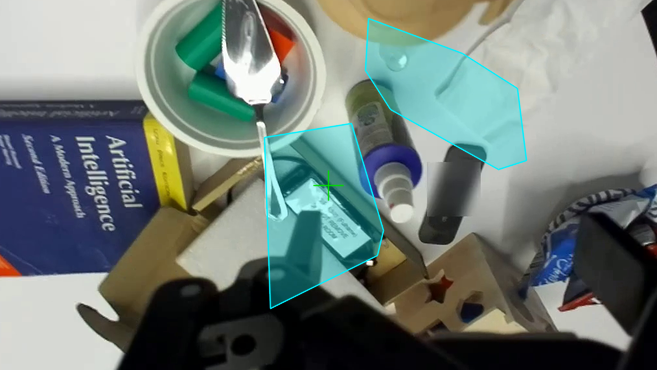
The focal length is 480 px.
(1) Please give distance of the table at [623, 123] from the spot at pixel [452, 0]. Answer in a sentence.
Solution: The direct distance between the table at [623, 123] and the spot at pixel [452, 0] works out to 423 mm.
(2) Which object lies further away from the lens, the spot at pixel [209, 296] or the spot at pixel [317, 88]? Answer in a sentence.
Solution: Seen from the camera, of the spot at pixel [209, 296] and the spot at pixel [317, 88] the further one is the spot at pixel [317, 88].
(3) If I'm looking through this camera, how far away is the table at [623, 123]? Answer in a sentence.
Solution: The camera sees the table at [623, 123] at a depth of 513 mm.
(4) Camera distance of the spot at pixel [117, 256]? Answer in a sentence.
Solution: In this image, the depth of the spot at pixel [117, 256] is roughly 521 mm.
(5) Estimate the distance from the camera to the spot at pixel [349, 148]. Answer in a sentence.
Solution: The distance from the camera to the spot at pixel [349, 148] is 512 mm.
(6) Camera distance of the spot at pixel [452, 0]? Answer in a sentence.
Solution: The distance between the camera and the spot at pixel [452, 0] comes out to 194 mm.
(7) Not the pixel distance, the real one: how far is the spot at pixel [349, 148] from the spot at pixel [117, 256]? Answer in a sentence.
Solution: A string stretched from the spot at pixel [349, 148] to the spot at pixel [117, 256] would measure 271 mm.
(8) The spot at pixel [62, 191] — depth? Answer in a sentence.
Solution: The distance from the camera to the spot at pixel [62, 191] is 476 mm.
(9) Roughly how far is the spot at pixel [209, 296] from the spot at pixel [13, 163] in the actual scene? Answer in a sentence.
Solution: The distance of the spot at pixel [209, 296] from the spot at pixel [13, 163] is about 438 mm.
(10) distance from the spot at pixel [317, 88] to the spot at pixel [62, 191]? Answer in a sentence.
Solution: The spot at pixel [317, 88] and the spot at pixel [62, 191] are 270 mm apart.
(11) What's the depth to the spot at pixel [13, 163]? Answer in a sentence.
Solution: The distance between the camera and the spot at pixel [13, 163] comes out to 456 mm.
